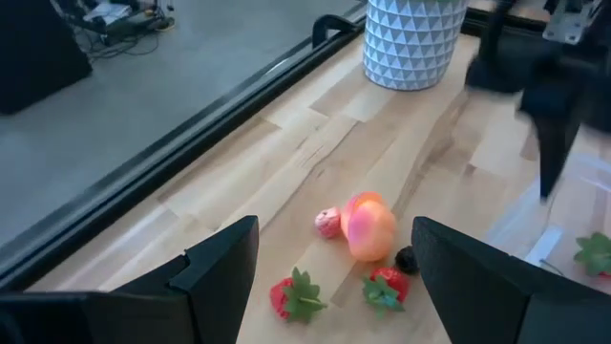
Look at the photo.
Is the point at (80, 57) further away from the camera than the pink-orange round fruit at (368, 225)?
Yes
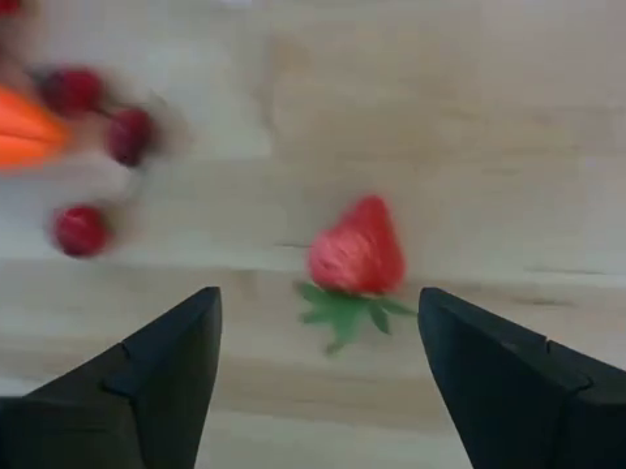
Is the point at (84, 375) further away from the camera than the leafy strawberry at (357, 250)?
No
